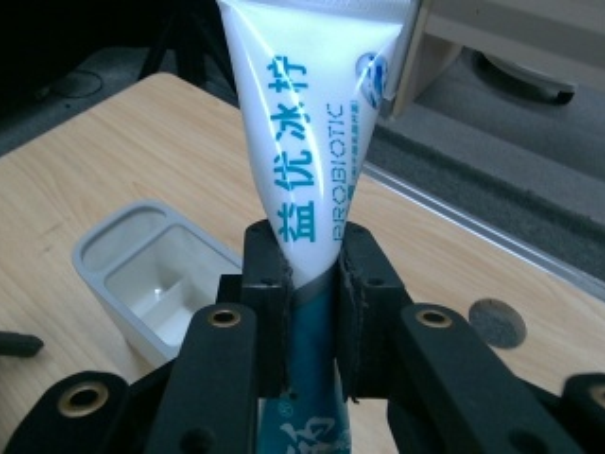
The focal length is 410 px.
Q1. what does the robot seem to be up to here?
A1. It seems to be picking up or moving a tube of toothpaste with the gripper.

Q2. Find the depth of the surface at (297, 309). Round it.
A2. About 9 centimeters.

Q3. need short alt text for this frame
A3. Gripper holding a toothpaste tube above a desk

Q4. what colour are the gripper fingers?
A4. black

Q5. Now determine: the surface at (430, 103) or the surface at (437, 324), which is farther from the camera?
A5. The surface at (430, 103), by depth.

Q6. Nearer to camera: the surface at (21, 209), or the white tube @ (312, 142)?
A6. The white tube @ (312, 142) is nearer.

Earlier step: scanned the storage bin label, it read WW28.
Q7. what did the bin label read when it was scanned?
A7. The bin label read WW28.

